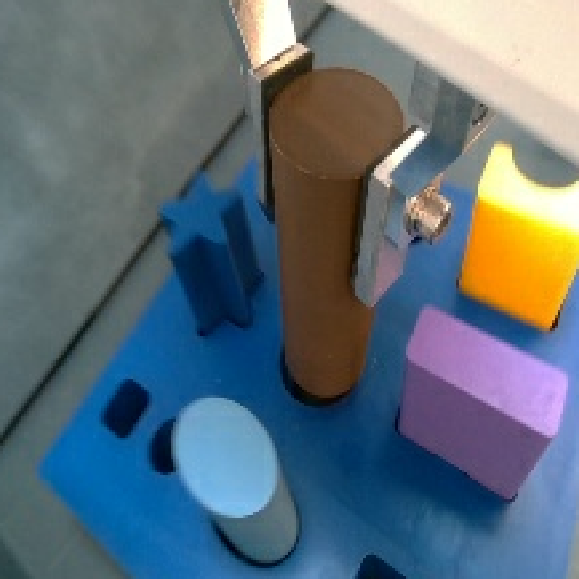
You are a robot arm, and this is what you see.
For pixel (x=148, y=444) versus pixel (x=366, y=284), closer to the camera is pixel (x=366, y=284).
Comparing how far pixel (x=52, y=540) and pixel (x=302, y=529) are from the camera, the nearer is pixel (x=302, y=529).
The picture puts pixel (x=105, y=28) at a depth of three hundred forty-six millimetres.
